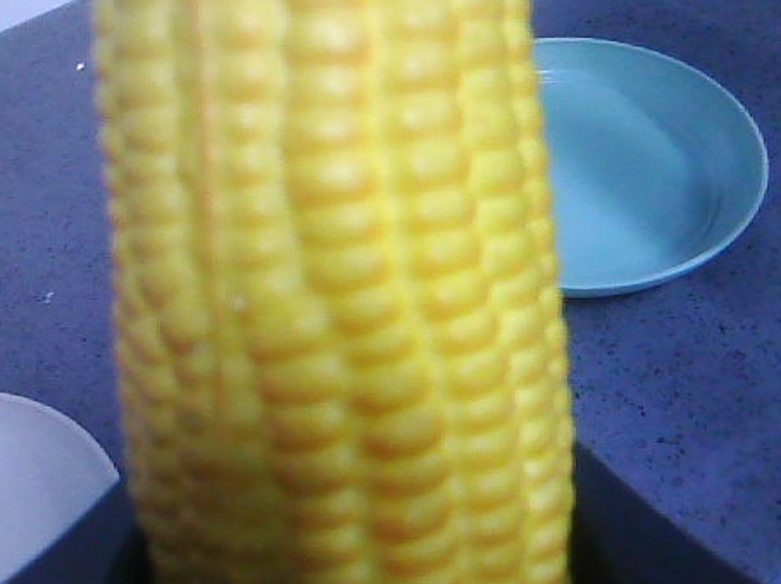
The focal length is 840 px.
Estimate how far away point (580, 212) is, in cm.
46.1
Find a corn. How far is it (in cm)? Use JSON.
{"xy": [343, 341], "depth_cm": 7.3}
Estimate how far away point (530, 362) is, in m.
0.081
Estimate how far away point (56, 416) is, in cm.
38.3
